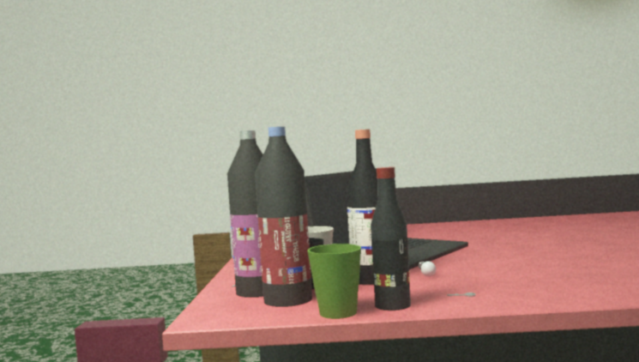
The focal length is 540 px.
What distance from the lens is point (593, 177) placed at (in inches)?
70.54

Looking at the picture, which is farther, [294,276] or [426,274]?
[426,274]

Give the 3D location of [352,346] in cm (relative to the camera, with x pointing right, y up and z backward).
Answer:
(11.2, -57.0, -184.1)

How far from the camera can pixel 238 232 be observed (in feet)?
3.286

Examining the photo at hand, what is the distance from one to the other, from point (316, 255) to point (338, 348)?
43.62 inches

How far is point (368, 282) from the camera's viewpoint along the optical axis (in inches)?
40.98

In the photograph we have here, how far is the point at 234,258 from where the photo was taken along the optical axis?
3.344 feet

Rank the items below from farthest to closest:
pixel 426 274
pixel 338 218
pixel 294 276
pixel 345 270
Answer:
pixel 338 218, pixel 426 274, pixel 294 276, pixel 345 270

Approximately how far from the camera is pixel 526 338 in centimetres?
182.7

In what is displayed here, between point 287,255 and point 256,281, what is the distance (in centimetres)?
11.6

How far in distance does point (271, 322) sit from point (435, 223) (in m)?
1.064

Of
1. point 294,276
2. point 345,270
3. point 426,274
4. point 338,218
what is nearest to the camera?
point 345,270

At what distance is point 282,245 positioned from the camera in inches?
36.29

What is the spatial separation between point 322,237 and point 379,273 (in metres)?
0.258

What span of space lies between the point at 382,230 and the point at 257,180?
0.235 meters

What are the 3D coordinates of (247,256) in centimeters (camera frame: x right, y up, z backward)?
(-13.4, -14.1, -99.8)

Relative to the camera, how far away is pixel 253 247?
0.996m

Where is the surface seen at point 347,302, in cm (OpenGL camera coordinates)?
(4.4, -19.1, -84.3)

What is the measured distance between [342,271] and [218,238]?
1986 millimetres

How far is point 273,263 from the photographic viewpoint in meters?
0.927

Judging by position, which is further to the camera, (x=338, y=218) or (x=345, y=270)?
(x=338, y=218)

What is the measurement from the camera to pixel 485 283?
100.1cm
